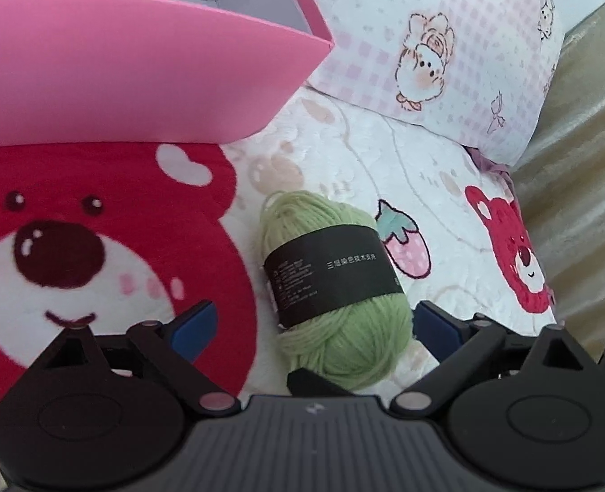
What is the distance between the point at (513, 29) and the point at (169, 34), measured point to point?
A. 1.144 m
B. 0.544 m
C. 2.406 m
B
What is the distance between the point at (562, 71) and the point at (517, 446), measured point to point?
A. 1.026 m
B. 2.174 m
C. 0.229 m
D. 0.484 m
A
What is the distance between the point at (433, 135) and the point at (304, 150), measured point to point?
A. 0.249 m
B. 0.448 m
A
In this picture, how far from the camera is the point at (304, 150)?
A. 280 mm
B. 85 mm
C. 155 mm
A
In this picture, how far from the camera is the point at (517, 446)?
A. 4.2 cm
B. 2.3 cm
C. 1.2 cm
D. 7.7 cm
A
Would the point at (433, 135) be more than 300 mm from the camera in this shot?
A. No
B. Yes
B
